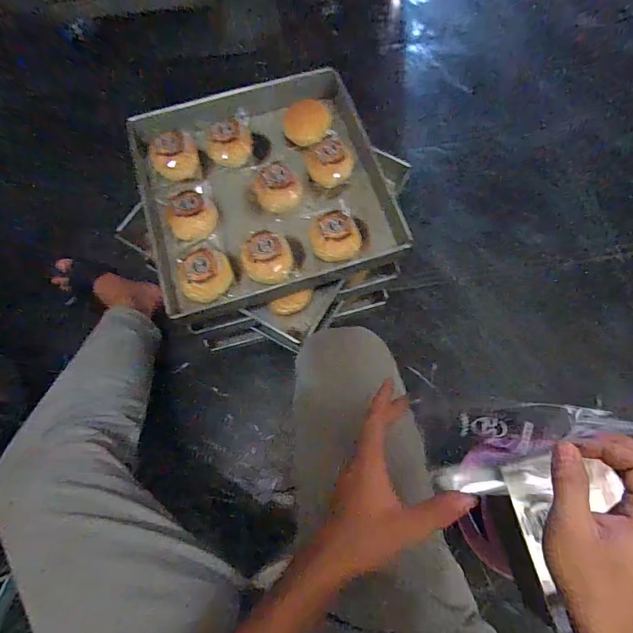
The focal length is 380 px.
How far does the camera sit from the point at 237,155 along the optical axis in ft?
2.314

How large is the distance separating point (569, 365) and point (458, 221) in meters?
0.410

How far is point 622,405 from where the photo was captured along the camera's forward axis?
74.7 cm

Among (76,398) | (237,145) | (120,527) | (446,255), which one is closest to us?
(120,527)

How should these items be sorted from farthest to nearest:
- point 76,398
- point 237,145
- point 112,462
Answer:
point 237,145, point 76,398, point 112,462

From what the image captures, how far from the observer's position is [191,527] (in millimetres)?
738

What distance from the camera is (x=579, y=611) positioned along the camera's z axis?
276 mm

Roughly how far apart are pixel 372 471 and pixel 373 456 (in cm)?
1.3

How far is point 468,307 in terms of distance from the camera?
35.64 inches

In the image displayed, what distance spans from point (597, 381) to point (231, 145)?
2.837 feet

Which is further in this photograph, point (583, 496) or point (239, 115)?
point (239, 115)

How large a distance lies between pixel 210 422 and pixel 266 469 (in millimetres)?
155

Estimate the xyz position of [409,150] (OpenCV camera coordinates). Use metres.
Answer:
(0.249, -0.445, 1.023)

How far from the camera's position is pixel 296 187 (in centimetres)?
68.7

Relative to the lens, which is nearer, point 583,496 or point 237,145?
point 583,496

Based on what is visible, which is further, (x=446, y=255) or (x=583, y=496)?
(x=446, y=255)

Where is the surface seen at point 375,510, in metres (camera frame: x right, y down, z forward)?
(0.051, 0.170, 0.333)

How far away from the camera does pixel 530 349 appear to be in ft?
2.796

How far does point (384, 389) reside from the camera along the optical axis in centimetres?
39.4

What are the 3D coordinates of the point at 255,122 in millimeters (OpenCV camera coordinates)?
(-117, -374, 735)

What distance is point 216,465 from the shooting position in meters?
0.797

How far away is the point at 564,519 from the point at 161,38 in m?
1.121

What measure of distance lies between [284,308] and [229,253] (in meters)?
0.140
